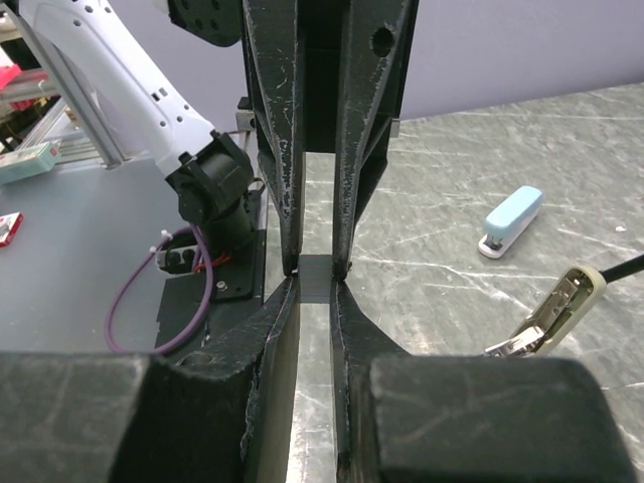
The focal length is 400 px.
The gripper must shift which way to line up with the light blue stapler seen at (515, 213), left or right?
right
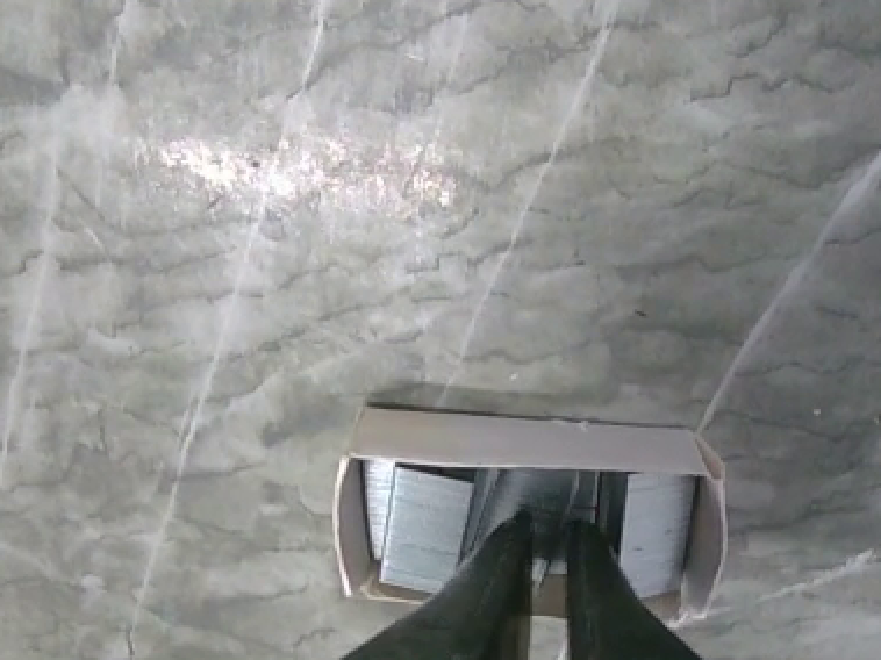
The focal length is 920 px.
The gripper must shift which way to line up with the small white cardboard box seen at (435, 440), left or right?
left
